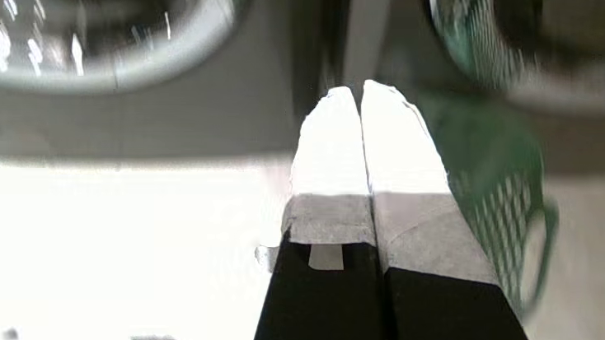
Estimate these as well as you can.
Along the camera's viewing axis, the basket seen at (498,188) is 80 cm out.
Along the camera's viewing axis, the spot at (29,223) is 98 cm out.
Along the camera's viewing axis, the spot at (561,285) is 91 cm out.
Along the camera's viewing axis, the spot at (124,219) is 98 cm out.
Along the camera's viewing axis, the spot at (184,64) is 72 cm out.
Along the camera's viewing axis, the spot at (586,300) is 90 cm out.
